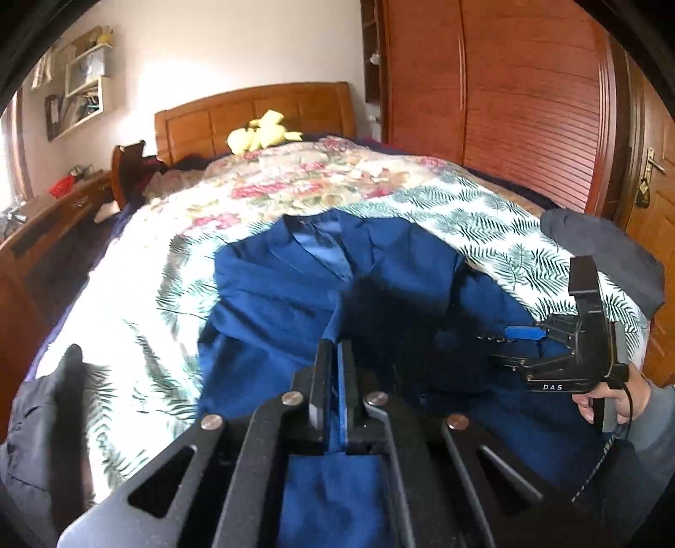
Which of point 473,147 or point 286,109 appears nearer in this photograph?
point 473,147

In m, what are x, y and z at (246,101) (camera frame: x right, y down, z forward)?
(-0.614, -1.230, 1.403)

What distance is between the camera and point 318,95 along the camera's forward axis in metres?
1.556

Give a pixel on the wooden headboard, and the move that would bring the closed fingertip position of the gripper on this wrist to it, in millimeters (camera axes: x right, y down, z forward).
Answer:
(253, 114), offset (-559, -1173, 1325)

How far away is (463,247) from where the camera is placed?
1.623 ft

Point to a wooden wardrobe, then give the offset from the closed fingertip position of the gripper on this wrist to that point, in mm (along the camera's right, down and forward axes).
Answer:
(506, 97), offset (678, -755, 527)

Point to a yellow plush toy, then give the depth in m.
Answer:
(262, 133), 1.405 m

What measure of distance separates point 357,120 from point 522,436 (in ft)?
7.205

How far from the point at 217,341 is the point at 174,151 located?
5.598 ft

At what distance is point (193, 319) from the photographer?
0.358 m

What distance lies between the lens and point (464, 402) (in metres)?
0.217

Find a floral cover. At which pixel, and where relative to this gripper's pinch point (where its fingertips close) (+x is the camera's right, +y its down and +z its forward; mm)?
(321,177), offset (-56, -450, 866)

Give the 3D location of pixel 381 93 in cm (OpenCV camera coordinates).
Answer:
(30.8, -123.5, 137.7)

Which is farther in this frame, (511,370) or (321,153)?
(321,153)

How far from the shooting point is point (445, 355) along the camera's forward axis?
10.64 inches

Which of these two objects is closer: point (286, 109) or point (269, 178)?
point (269, 178)

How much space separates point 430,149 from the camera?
1.222m

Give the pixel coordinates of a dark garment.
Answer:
(42, 422)

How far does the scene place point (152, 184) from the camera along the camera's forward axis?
108.4cm

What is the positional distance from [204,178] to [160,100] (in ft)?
2.900

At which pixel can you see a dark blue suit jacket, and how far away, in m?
[270,295], 0.370 m

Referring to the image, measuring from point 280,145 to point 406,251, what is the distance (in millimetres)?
1327

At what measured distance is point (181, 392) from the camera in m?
0.250
